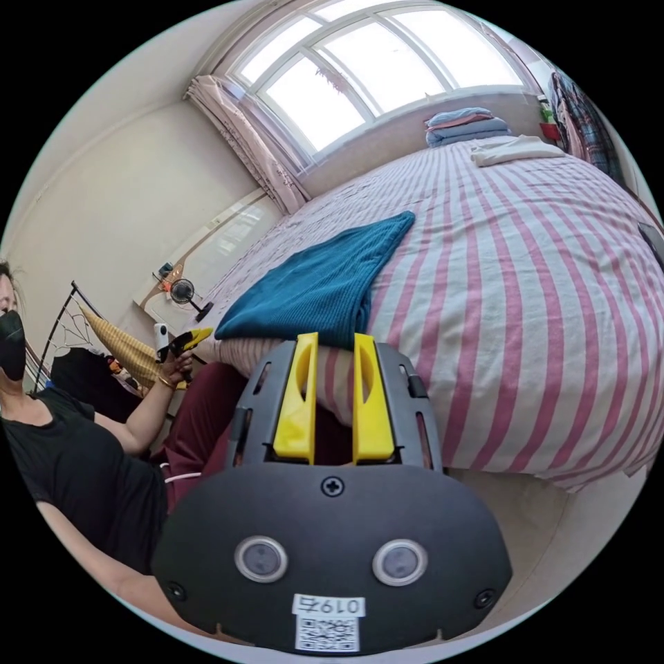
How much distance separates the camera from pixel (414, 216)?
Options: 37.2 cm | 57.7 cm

37.2 cm

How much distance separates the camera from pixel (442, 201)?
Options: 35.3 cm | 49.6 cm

35.3 cm

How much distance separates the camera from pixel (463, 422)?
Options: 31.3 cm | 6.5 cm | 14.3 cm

14.3 cm

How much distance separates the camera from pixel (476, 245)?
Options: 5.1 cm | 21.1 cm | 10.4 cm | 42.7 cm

21.1 cm

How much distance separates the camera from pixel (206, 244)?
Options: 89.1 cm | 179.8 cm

179.8 cm

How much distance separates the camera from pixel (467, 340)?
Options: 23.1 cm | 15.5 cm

15.5 cm

